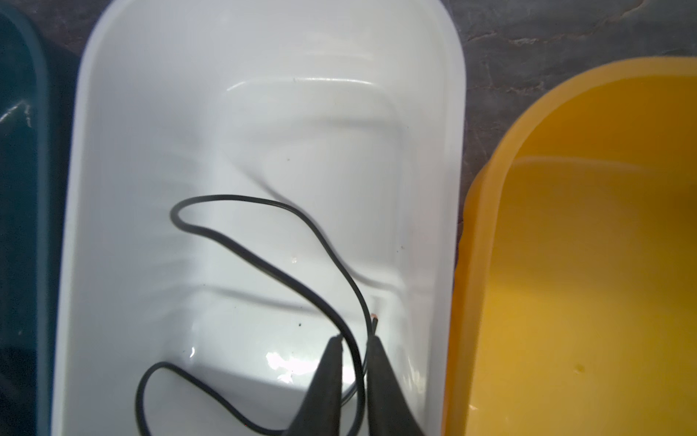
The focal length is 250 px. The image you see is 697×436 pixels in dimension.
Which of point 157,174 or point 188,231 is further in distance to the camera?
point 188,231

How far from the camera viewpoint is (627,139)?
0.11m

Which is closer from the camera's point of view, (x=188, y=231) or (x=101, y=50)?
(x=101, y=50)

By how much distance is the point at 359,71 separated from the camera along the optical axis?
0.444ft

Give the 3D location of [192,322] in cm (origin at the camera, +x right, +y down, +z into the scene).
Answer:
(-10.4, 6.5, 17.0)

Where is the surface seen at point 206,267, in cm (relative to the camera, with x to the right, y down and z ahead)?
(-9.5, 3.1, 17.0)

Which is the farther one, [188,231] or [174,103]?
[188,231]

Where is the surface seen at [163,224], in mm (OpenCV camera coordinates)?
(-108, 3, 147)

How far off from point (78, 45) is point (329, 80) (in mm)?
202

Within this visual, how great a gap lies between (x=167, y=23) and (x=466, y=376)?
0.619 ft

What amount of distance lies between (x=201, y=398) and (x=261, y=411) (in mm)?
41

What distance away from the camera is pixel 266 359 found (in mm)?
166

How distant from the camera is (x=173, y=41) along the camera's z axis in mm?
123

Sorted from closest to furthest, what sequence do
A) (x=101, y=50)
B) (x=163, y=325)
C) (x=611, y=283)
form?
(x=101, y=50) → (x=611, y=283) → (x=163, y=325)

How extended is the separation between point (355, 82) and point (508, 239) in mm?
122

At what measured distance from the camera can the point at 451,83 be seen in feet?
0.27

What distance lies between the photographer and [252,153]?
162 mm

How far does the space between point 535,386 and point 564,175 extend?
0.363 feet

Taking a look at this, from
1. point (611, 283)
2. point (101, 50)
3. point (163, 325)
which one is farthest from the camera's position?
point (163, 325)

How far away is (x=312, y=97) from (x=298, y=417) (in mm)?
147

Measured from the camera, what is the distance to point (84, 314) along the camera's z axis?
4.66 inches

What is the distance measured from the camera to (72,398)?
118mm

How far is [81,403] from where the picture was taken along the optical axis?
121 mm
